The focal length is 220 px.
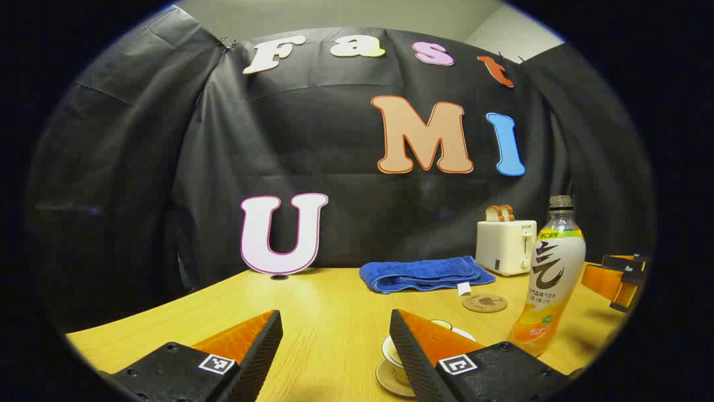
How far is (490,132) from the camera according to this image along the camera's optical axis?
26.94 inches

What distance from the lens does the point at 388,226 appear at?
2.206 feet

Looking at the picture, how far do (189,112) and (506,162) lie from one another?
117.4cm

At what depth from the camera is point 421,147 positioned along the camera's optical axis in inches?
26.21

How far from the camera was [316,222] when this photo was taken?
664 millimetres

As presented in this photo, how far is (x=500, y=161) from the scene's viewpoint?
2.184 ft

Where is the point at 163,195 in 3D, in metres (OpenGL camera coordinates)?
(-0.570, 0.039, -0.442)

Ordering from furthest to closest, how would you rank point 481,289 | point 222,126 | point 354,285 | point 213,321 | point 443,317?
point 222,126 → point 354,285 → point 481,289 → point 443,317 → point 213,321

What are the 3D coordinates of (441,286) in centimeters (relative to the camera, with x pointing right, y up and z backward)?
(19.4, -21.0, -41.5)

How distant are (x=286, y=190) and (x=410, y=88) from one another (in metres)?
0.630

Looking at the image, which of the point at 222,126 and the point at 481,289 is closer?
the point at 481,289

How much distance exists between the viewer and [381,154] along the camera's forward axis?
2.206ft

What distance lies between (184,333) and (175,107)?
766 millimetres

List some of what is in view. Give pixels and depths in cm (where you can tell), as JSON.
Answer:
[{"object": "bottle", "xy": [548, 276]}, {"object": "teacup", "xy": [393, 355]}, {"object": "coaster", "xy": [484, 303], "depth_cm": 29.5}]

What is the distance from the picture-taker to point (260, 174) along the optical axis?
0.670 meters

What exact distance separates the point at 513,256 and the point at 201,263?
0.916 meters

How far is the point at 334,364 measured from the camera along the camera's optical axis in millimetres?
166

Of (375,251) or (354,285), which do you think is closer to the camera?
(354,285)
